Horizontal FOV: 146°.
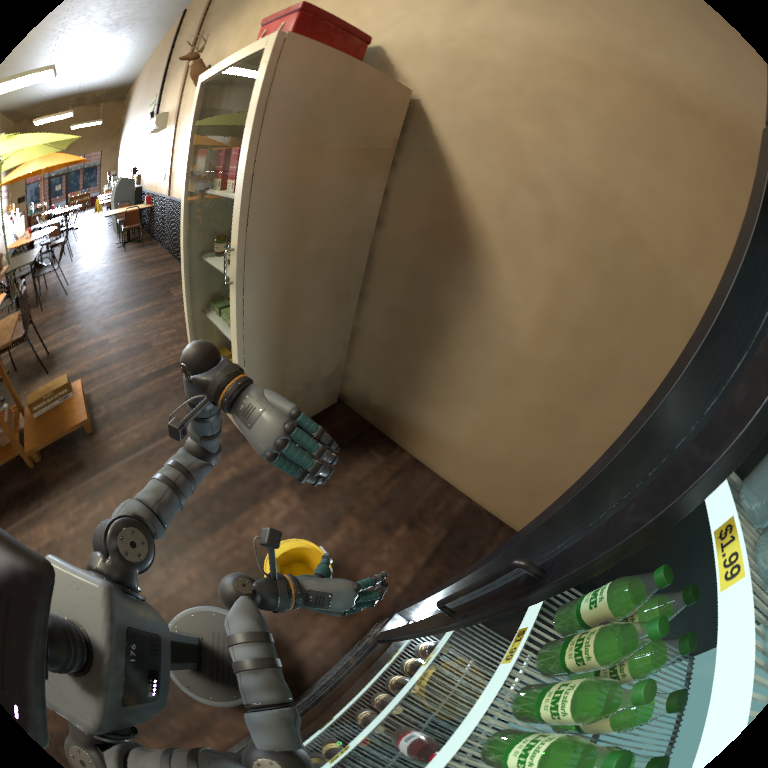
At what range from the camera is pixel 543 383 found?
50.59 inches

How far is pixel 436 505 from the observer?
174.8 cm

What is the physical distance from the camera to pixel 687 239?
632 millimetres

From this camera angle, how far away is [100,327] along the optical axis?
2.142m

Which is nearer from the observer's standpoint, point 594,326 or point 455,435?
point 594,326

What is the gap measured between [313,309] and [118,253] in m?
5.477

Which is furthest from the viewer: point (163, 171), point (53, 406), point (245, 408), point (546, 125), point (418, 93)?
point (163, 171)

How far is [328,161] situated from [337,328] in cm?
96.1

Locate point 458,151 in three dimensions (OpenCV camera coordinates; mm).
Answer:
(344, -1074, 1072)

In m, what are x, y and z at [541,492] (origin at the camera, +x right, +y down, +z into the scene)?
(0.901, 0.621, 1.485)

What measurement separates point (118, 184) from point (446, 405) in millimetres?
8341

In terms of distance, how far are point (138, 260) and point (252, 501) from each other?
15.746 feet

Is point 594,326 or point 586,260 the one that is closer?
point 586,260

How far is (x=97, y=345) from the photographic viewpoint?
76.82 inches

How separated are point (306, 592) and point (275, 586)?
0.171ft

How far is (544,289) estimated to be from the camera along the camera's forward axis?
44.31 inches

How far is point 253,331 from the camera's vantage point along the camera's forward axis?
4.114 feet

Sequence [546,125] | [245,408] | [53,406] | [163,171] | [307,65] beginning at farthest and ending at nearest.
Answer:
1. [163,171]
2. [53,406]
3. [546,125]
4. [307,65]
5. [245,408]

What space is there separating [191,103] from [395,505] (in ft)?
17.438

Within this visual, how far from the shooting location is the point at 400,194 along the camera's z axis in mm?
1346

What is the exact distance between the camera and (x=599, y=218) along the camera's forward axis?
85.1 cm

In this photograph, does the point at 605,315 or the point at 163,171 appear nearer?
the point at 605,315

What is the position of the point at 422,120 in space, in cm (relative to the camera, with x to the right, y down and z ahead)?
(19.1, -130.7, 108.2)
